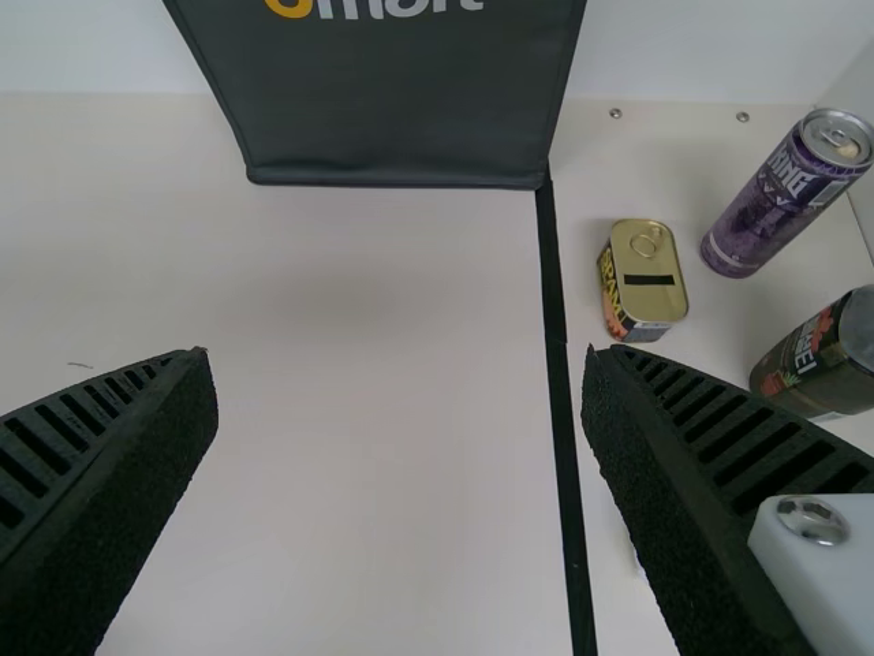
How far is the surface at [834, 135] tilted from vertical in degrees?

Roughly 81°.

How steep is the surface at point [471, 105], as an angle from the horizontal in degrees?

Roughly 90°.

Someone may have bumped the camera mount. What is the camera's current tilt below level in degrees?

Roughly 66°.

